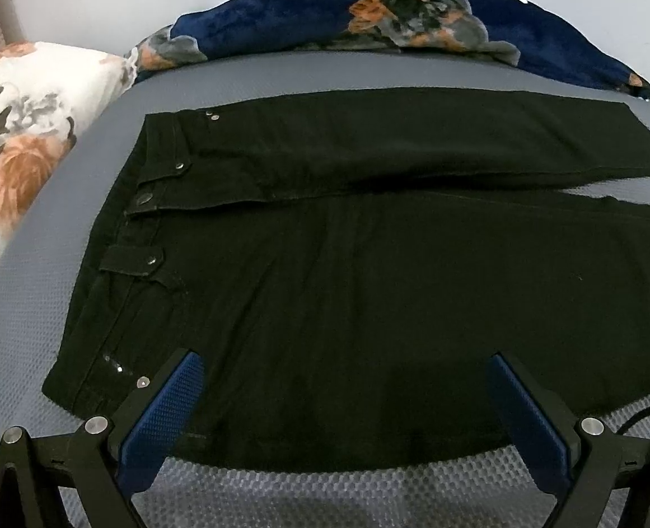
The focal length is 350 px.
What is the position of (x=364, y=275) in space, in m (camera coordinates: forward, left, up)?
(0.229, -0.026, -0.007)

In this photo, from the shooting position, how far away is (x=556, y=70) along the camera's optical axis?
417 millimetres

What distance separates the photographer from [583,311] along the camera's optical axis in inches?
7.56

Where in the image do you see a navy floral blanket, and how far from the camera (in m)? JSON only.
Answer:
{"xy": [397, 19], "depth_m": 0.428}

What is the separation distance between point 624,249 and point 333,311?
0.25 metres

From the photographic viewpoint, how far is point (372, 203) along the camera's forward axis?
0.870 ft

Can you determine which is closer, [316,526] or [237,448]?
[316,526]

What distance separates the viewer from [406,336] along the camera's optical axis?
20.1cm

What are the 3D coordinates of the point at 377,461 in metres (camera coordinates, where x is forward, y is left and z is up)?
(0.166, -0.027, -0.107)

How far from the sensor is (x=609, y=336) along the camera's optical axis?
177mm

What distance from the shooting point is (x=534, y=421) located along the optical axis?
0.235ft

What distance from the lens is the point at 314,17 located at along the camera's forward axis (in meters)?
0.44

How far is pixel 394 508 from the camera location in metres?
0.15

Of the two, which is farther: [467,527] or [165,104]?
[165,104]

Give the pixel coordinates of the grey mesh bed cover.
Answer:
(341, 505)

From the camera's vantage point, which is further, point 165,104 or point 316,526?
point 165,104

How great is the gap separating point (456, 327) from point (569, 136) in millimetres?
291

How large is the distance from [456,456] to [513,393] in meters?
0.10

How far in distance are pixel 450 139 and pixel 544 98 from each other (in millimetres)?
216

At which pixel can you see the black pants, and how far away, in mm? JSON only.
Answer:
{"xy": [374, 276], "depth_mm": 227}
